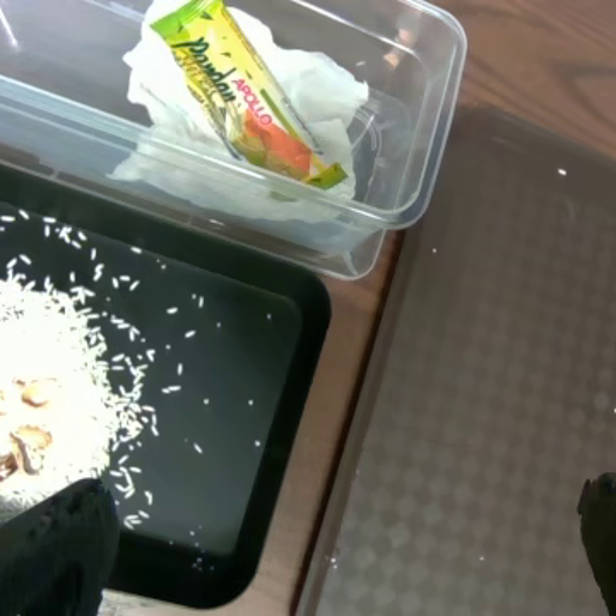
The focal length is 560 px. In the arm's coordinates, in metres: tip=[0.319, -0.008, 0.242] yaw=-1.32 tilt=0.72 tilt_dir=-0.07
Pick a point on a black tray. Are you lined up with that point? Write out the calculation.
Black tray: pixel (221, 358)
Going straight down, the gripper lands at: (230, 453)
Error right in the image ≈ -0.008 m
Error up in the image ≈ 0.056 m
Image right, in the arm's axes = (cos(yaw), sin(yaw)) = (cos(-1.32), sin(-1.32)) = (0.248, -0.969)
Image up, in the arm's axes = (-sin(yaw), cos(yaw)) = (0.969, 0.248)
Move = error right · image right + error up · image up = -0.008 · (0.248, -0.969) + 0.056 · (0.969, 0.248) = (0.052, 0.022) m
Goal = tip + move = (0.319, -0.008) + (0.052, 0.022) = (0.371, 0.014) m
Length of the move = √(0.052² + 0.022²) = 0.056 m
Lined up (within 0.02 m)? 0.056 ≥ 0.02, so no
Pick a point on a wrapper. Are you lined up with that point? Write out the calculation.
Wrapper: pixel (242, 94)
Going straight down, the gripper lands at: (230, 453)
Error right in the image ≈ -0.008 m (measured in the arm's xy plane; from this camera angle, the point appears right of the landing spot)
Error up in the image ≈ 0.210 m
Image right, in the arm's axes = (cos(yaw), sin(yaw)) = (cos(-1.32), sin(-1.32)) = (0.248, -0.969)
Image up, in the arm's axes = (-sin(yaw), cos(yaw)) = (0.969, 0.248)
Move = error right · image right + error up · image up = -0.008 · (0.248, -0.969) + 0.210 · (0.969, 0.248) = (0.202, 0.060) m
Goal = tip + move = (0.319, -0.008) + (0.202, 0.060) = (0.521, 0.052) m
Length of the move = √(0.202² + 0.060²) = 0.211 m
Lined up (within 0.02 m)? 0.211 ≥ 0.02, so no
